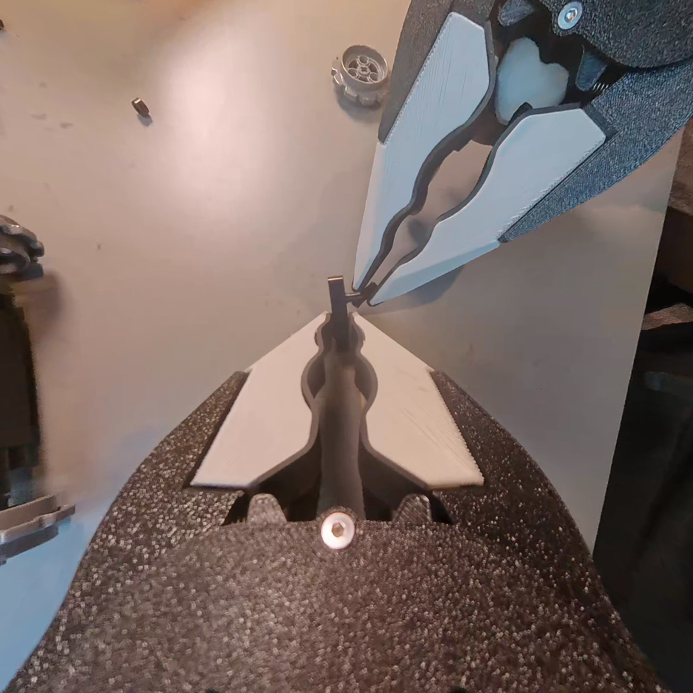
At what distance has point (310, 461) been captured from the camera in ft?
0.232

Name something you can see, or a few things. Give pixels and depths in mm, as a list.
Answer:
- small dark nut [141, 108]: 160 mm
- grey wheel hub [361, 80]: 178 mm
- pale grey table [187, 232]: 156 mm
- thin black bar [336, 300]: 148 mm

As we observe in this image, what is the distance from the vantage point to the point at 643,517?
0.153m

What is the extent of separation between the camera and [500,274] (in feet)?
0.607

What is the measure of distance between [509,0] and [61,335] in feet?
0.696

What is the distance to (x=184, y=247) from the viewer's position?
15.4cm

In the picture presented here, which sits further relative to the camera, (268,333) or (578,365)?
(578,365)

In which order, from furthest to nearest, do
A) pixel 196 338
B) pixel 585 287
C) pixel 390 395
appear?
pixel 585 287
pixel 196 338
pixel 390 395

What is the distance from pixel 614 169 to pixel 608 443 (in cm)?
15.5

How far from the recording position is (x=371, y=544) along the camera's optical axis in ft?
0.166

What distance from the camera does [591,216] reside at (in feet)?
0.682

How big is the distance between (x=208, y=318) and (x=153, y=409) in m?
0.050

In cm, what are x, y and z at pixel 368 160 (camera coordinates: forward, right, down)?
(18.5, 1.4, -11.9)

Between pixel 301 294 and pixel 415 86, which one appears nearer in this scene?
pixel 415 86

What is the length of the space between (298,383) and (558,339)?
0.174 m

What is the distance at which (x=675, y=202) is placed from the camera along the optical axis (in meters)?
1.270

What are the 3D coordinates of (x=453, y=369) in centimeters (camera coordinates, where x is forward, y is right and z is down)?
(16.6, 6.1, 1.3)

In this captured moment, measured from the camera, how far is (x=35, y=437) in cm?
12.6
